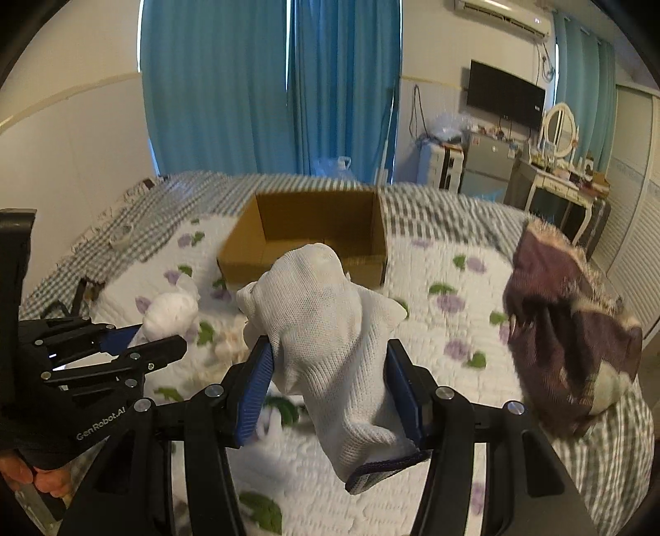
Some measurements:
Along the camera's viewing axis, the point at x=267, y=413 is 21.6 centimeters out.
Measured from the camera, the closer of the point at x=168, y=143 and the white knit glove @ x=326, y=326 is the white knit glove @ x=326, y=326.
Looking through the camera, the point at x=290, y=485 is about 17.2 centimeters away.
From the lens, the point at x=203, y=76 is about 85.8 centimeters away.
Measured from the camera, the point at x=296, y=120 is 194.6 centimeters away.
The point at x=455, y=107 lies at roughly 154.8 centimeters from the camera.
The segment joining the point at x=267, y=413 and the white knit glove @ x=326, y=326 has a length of 16.7 centimeters.
